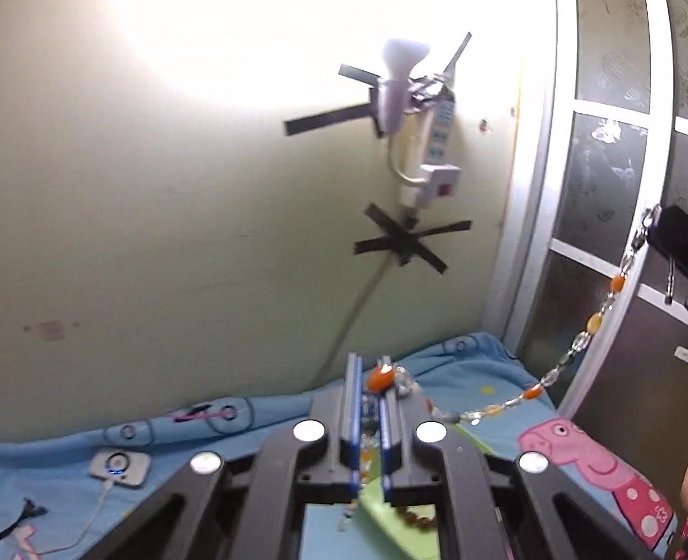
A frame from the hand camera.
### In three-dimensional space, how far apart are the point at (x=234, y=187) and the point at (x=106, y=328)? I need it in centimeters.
22.7 centimeters or so.

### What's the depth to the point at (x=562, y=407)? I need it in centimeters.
I'd estimate 51.3 centimeters.

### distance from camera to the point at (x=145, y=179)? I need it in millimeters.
That's 285 millimeters.

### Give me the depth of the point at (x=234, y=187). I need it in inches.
Depth: 13.4 inches.

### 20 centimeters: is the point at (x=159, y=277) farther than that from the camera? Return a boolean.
true

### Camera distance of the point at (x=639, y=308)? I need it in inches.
Its depth is about 14.9 inches.

